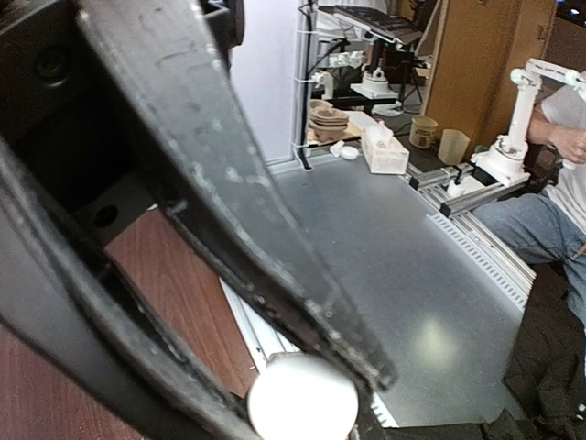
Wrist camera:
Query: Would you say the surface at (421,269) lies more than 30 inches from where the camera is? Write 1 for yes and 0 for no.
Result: 0
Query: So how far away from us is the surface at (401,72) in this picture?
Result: 349.4 centimeters, roughly.
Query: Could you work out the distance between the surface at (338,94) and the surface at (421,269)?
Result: I'd say 89.9 centimeters.
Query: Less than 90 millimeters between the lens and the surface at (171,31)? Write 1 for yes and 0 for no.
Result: 1
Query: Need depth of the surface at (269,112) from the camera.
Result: 68.1 centimeters.
